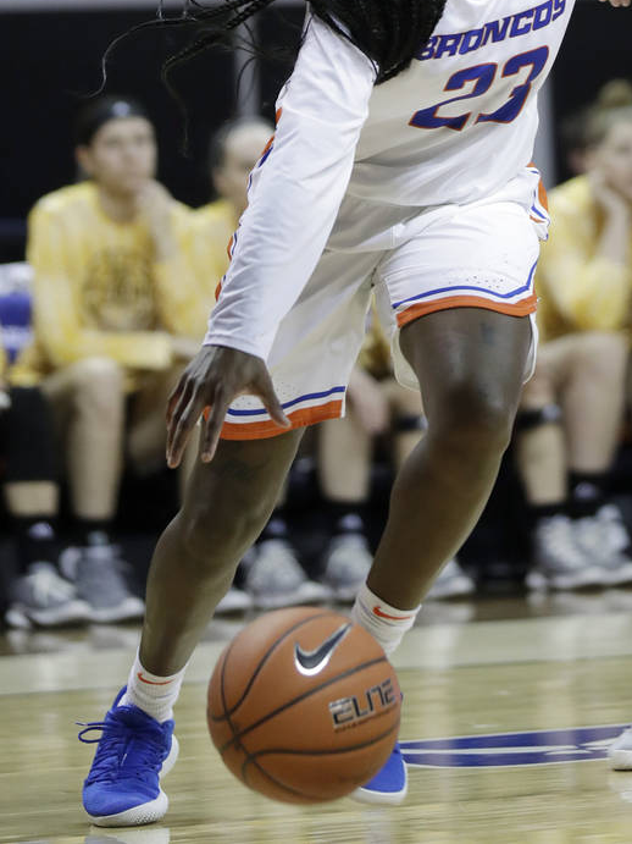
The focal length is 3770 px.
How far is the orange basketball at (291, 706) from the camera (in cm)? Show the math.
Endpoints: (304, 606), (304, 805)
Real size ≈ 29.8 cm
Size in pixels = 805 - 606 = 199 px
Distance from the camera = focal length * real size / size in pixels = 3770 * 29.8 / 199 = 564.6 cm
